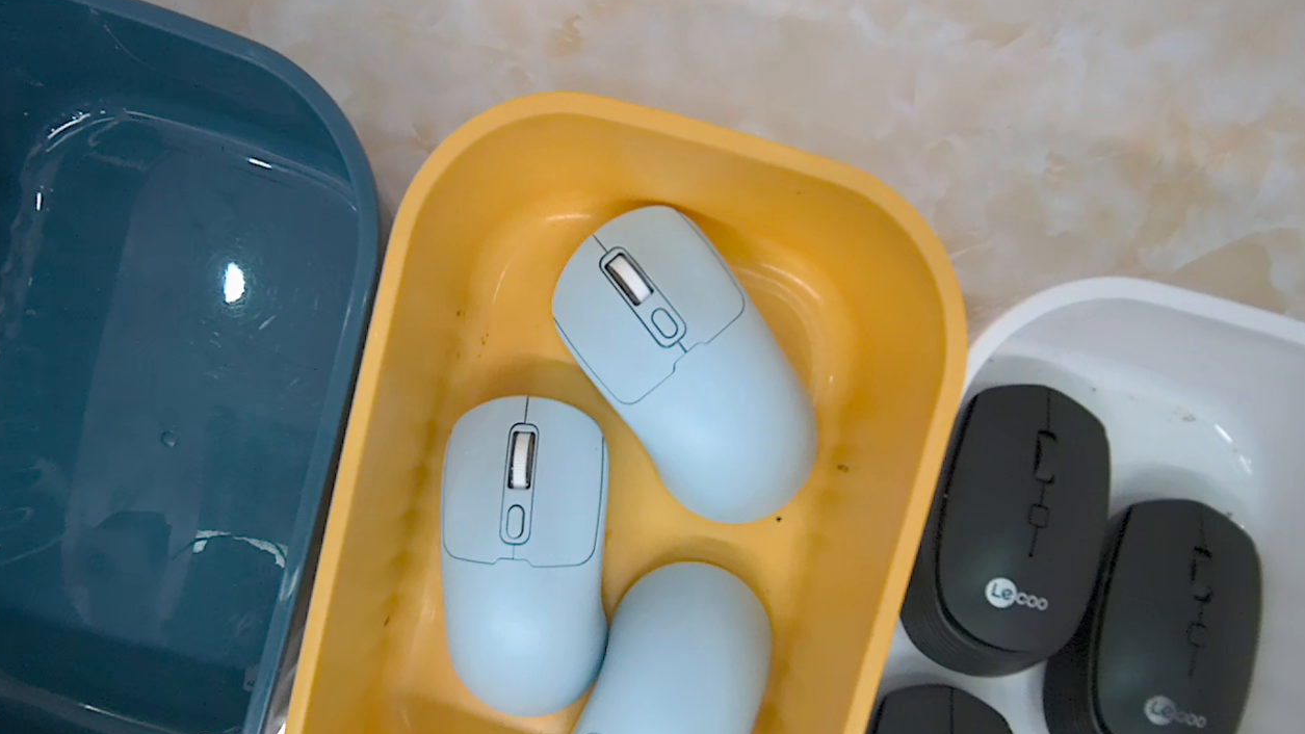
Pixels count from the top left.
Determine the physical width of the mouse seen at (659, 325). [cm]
5.4 cm
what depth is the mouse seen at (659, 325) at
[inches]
8.7 in
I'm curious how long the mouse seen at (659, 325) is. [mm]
106 mm
